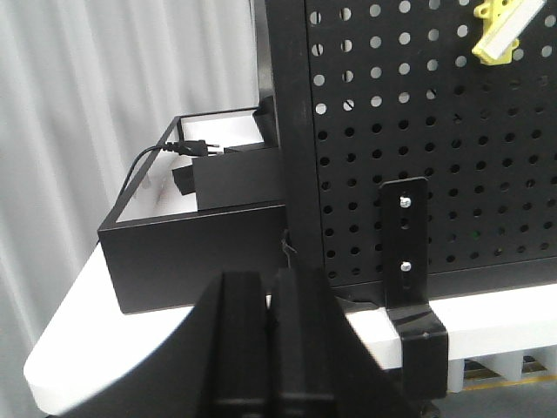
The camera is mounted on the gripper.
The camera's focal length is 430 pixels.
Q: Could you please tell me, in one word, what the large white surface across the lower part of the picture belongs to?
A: Table
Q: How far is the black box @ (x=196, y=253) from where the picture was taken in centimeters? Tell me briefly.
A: Somewhere near 30.7 centimeters.
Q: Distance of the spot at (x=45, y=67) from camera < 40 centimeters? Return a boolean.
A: false
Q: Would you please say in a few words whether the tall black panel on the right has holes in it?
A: Yes, it has many holes.
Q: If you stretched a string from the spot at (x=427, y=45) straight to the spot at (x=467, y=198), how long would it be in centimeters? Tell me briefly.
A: About 9.8 centimeters.
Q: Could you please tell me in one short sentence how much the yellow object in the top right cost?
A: I'm sorry, but the photo doesn't show its price.
